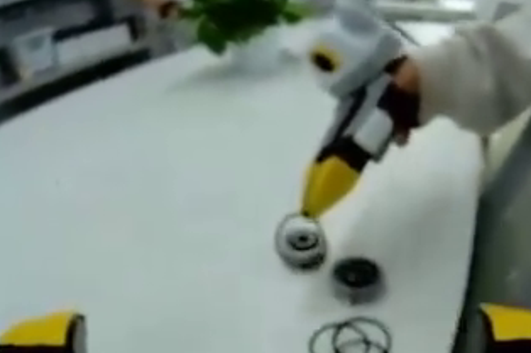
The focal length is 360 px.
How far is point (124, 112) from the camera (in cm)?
79.7
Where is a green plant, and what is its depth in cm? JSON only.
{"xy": [234, 5], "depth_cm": 87.2}
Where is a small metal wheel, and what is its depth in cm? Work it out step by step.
Location: (301, 237)
Edge pixels: (274, 242), (325, 242)
Size in pixels = 325 - 274 = 51 px
Real size ≈ 4.8 cm
Distance from the camera = focal length · real size / size in pixels = 360 · 4.8 / 51 = 33.9 cm
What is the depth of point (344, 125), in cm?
32.0
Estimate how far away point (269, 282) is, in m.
0.301
